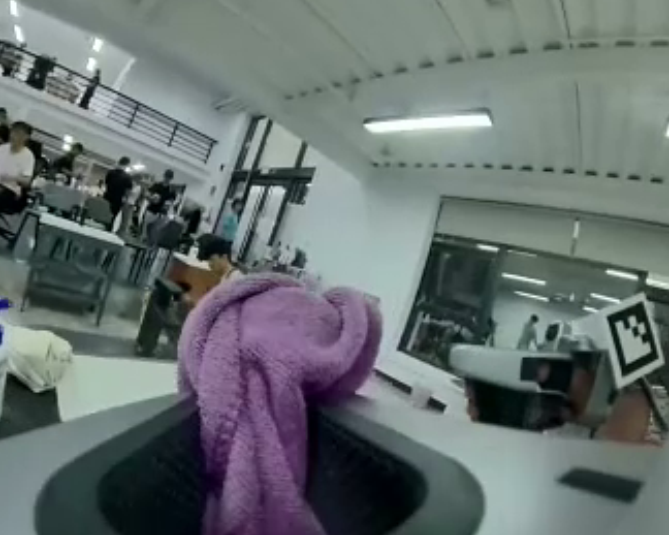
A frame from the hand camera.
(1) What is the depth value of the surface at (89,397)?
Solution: The surface at (89,397) lies at roughly 0.38 m from the camera.
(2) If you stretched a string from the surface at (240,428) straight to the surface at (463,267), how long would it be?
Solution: The estimated distance from the surface at (463,267) to the surface at (240,428) is 4.34 m.
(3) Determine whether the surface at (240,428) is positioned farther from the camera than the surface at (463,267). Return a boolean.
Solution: False
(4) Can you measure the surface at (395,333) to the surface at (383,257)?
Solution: The real-world distance between the surface at (395,333) and the surface at (383,257) is approximately 1.05 m.
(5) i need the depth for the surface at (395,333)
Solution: Along the camera's viewing axis, the surface at (395,333) is 4.21 m out.
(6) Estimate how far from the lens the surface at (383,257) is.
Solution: The distance between the lens and the surface at (383,257) is 4.49 m.
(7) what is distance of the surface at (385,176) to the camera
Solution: In this image, the depth of the surface at (385,176) is roughly 4.67 m.
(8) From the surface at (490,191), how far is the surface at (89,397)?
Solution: The actual distance between the surface at (490,191) and the surface at (89,397) is close to 4.33 m.
